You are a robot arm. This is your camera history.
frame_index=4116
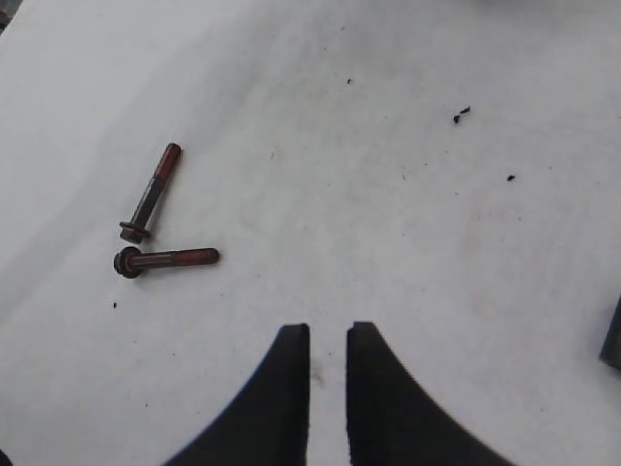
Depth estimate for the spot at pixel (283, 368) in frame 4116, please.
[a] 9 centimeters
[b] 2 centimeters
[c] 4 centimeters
a
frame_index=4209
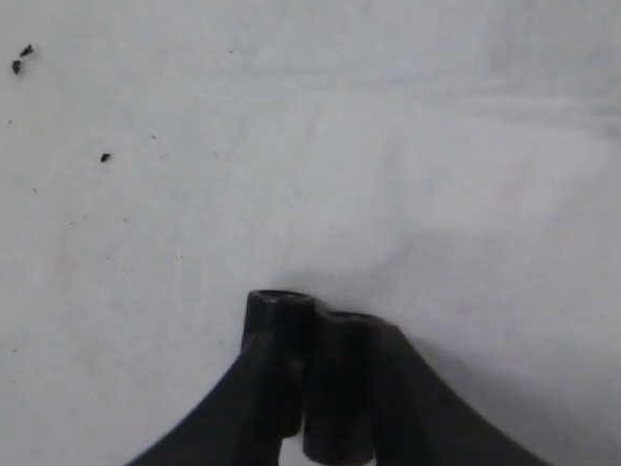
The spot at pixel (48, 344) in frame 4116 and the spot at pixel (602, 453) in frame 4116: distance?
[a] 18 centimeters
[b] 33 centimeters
b
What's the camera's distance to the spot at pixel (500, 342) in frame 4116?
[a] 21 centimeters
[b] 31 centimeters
a
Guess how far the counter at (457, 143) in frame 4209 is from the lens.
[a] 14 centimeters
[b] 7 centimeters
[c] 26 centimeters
a
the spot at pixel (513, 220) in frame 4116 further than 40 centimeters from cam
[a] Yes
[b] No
b
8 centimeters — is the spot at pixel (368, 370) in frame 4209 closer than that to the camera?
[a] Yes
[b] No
b
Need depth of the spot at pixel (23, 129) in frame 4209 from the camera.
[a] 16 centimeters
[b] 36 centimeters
a
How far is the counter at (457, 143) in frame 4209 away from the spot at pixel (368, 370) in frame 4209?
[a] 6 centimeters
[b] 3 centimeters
a
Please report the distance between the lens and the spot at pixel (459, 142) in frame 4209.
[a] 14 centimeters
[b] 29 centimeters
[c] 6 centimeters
a
